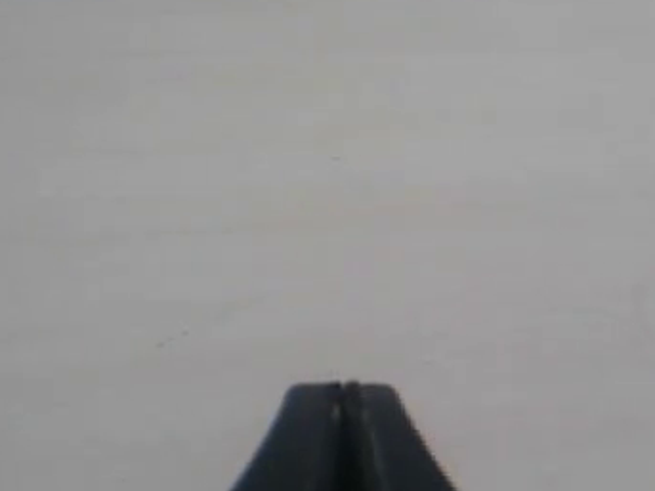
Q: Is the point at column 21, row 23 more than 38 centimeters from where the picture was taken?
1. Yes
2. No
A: 1
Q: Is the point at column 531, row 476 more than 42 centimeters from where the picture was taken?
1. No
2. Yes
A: 1
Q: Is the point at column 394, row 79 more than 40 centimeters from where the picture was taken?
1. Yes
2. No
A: 1
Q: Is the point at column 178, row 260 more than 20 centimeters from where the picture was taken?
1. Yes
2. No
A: 1
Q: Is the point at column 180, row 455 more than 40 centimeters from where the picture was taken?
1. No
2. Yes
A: 1
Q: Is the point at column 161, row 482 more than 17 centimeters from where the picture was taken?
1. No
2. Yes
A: 2
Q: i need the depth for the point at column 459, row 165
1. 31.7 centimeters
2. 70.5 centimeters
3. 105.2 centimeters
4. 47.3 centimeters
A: 4
